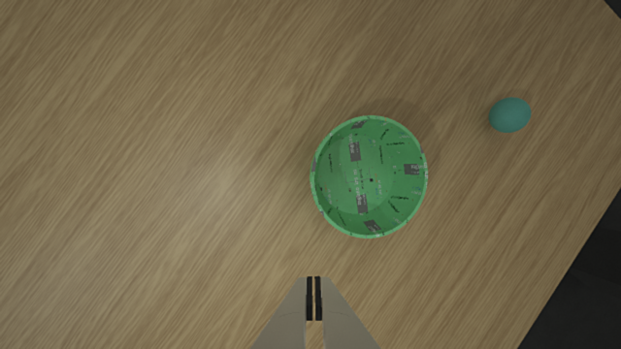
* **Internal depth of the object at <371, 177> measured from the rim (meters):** 0.038
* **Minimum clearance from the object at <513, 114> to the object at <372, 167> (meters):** 0.098
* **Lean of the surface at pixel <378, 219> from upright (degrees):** 19
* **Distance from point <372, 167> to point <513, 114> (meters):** 0.144
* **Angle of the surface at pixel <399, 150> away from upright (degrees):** 22
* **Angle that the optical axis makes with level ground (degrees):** 79
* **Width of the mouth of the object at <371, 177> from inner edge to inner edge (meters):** 0.101
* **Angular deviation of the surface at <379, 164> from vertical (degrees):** 90
